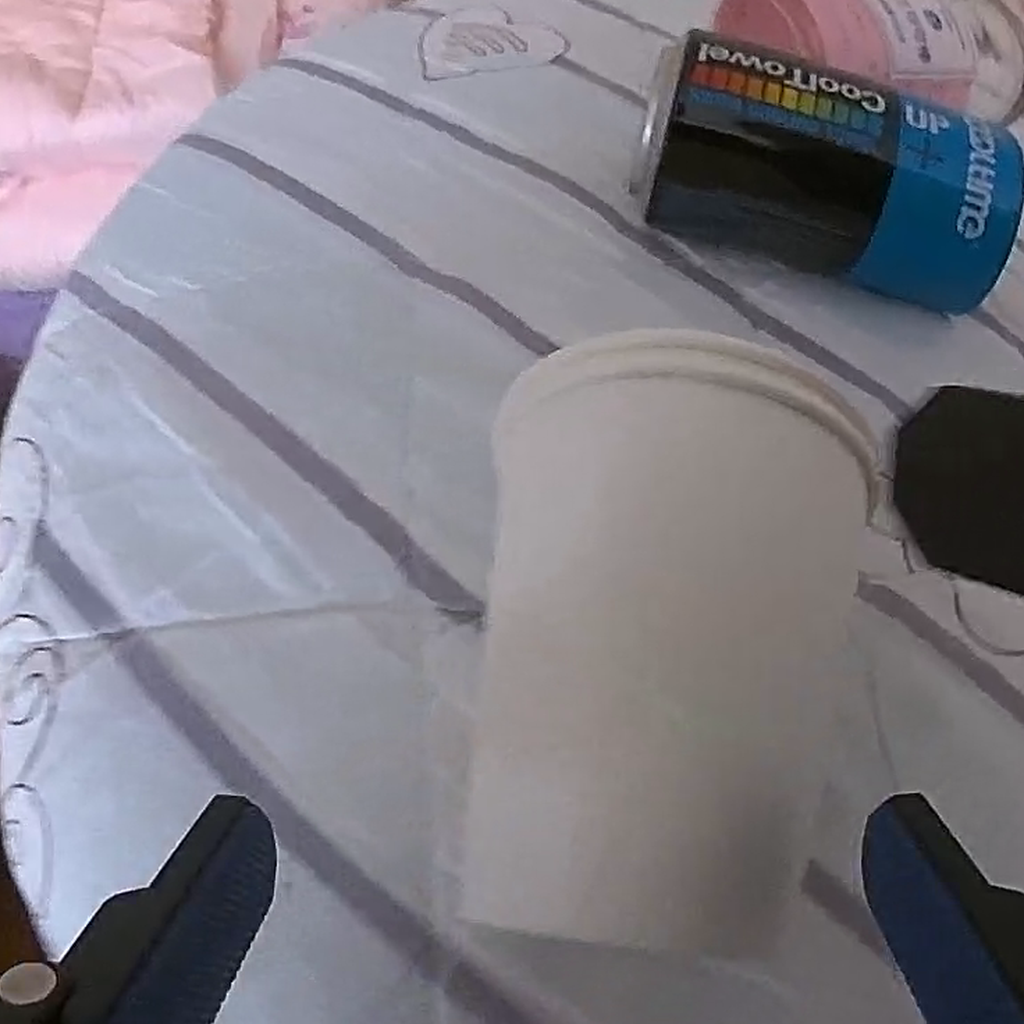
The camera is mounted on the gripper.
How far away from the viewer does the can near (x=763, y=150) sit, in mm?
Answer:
208 mm
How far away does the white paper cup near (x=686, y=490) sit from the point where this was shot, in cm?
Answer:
12.5 cm
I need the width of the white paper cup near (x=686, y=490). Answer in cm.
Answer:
5.5 cm
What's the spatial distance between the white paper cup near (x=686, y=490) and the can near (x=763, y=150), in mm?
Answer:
136 mm
